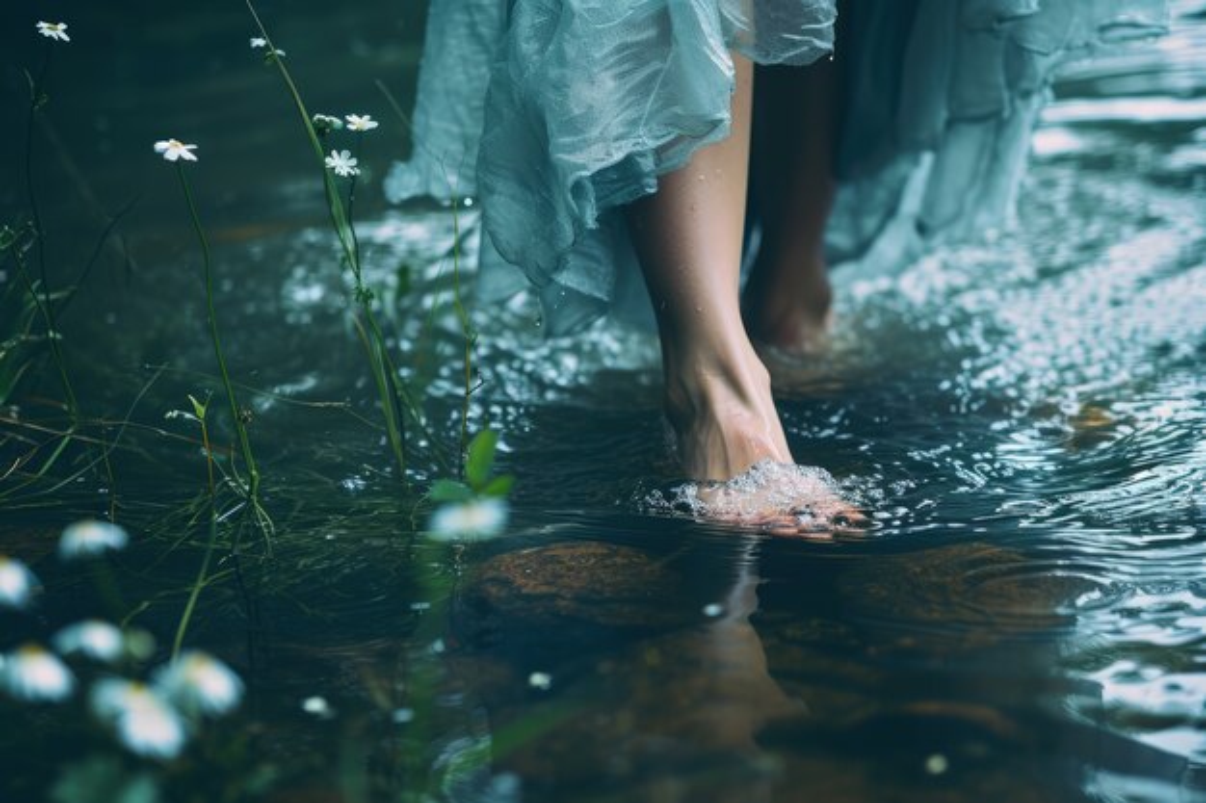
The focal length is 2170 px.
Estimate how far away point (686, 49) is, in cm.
143.5
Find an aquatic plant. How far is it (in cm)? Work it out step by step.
Pixel: (228, 386)
Endpoints: (174, 139), (266, 536)
Apparent size = √((266 - 174)² + (536 - 139)²) = 408 px
Actual size ≈ 25.2 cm
Depth = focal length · actual size / apparent size = 2170 · 25.2 / 408 = 134.0 cm
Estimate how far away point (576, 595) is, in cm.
132.9
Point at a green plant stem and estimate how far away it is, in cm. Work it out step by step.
Pixel: (41, 237)
Endpoints: (49, 45), (76, 422)
Apparent size = √((76 - 49)² + (422 - 45)²) = 378 px
Actual size ≈ 25.8 cm
Depth = focal length · actual size / apparent size = 2170 · 25.8 / 378 = 148.1 cm
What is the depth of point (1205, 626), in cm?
126.1
